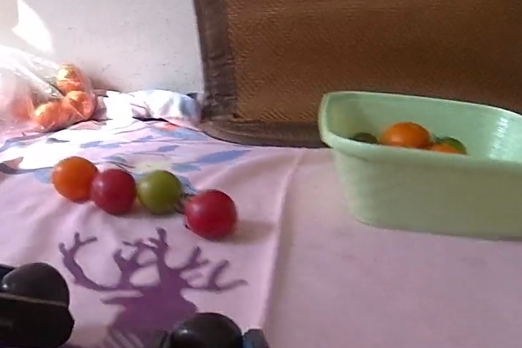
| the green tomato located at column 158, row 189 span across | 0.027 m |
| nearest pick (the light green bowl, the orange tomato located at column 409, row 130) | The light green bowl |
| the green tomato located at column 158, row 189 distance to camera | 0.287 m |
